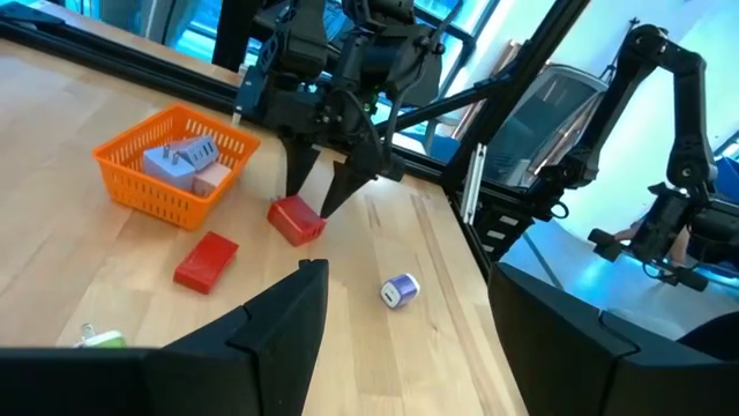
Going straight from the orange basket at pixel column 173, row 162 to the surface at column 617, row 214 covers 141.3 inches.
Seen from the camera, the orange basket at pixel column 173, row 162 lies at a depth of 14.8 inches.
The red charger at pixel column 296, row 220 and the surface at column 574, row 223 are 133.3 inches apart.
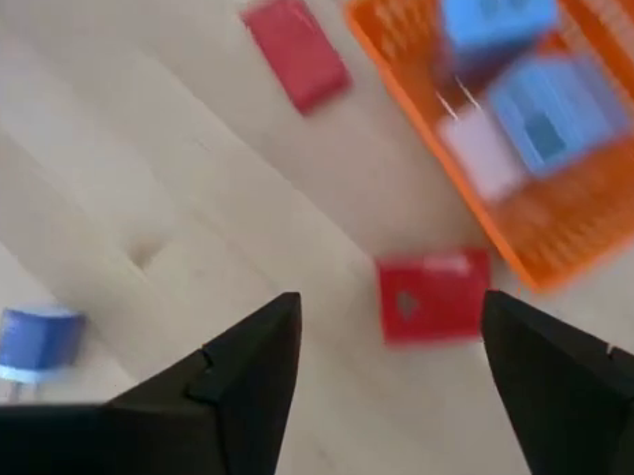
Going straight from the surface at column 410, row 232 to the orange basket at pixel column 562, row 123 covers 3.6 inches.
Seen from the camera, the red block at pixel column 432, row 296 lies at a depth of 8.2 inches.
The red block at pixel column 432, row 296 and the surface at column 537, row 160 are 3.1 inches apart.
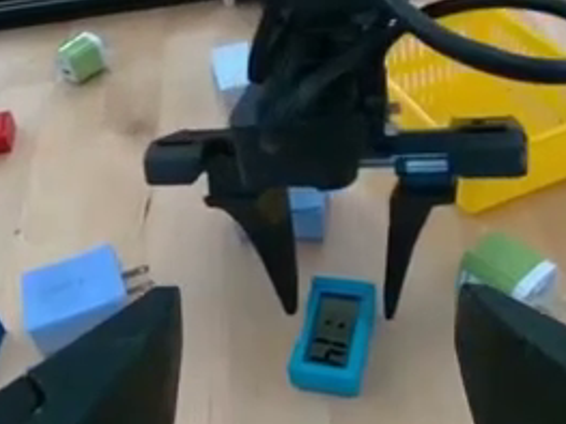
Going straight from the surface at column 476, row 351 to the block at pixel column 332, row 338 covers 10.3 inches.
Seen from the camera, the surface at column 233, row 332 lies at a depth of 15.1 inches.
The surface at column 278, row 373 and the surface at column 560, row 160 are 8.3 inches apart.
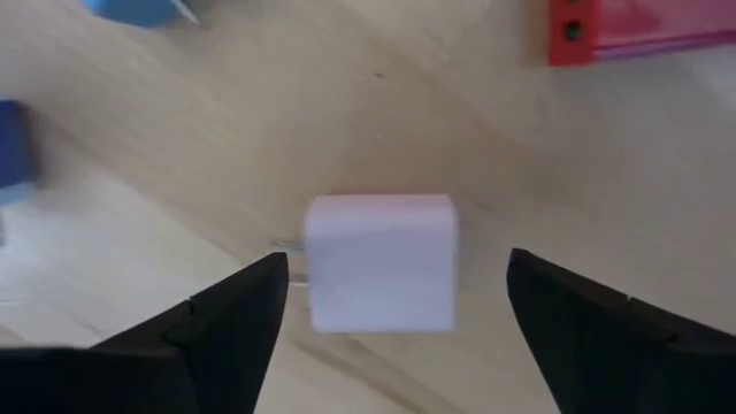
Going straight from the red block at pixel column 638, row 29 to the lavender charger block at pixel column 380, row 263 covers 3.4 inches.
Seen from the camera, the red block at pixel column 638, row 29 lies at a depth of 3.5 inches.
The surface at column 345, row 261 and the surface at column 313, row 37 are 2.7 inches apart.
